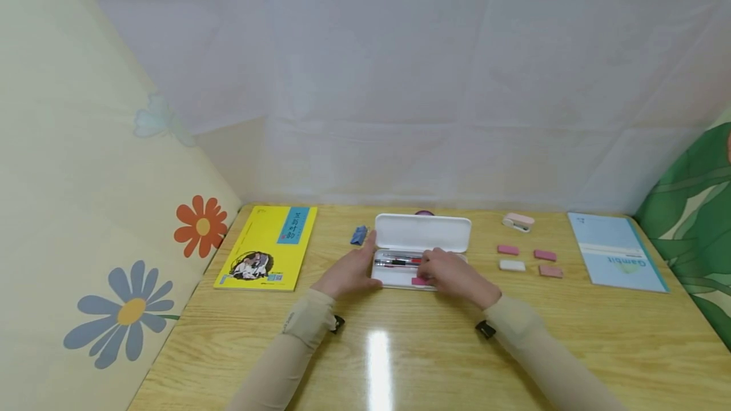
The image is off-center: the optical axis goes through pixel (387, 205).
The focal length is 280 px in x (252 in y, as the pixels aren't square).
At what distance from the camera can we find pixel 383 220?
1.955ft

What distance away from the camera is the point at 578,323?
523mm

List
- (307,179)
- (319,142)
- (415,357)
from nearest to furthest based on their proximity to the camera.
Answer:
(415,357) < (319,142) < (307,179)

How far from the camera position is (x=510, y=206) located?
69.1cm

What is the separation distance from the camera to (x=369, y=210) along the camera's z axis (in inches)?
28.14

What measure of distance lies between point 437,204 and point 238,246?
483 mm

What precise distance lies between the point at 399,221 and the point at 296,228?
25.2 centimetres

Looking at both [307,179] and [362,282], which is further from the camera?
[307,179]

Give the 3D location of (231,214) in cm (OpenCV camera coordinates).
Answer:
(-38.5, 2.4, 68.8)

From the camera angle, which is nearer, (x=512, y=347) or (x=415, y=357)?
(x=512, y=347)

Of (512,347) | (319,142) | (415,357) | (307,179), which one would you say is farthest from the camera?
(307,179)

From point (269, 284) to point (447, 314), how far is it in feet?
1.182

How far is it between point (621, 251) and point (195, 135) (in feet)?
3.027

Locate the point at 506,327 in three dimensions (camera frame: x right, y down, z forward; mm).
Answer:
(179, 199, 416)

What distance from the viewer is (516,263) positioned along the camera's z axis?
60.7 centimetres

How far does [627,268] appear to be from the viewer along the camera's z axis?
595 millimetres

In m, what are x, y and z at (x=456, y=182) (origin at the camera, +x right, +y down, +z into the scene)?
(0.163, -0.062, 0.652)

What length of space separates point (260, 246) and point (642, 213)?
0.906 m

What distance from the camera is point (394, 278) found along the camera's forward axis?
0.581 meters

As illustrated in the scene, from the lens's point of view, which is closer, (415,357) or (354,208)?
(415,357)

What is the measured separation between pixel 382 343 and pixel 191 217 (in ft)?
1.507

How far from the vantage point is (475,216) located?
0.706 m

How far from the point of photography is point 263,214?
69.2cm
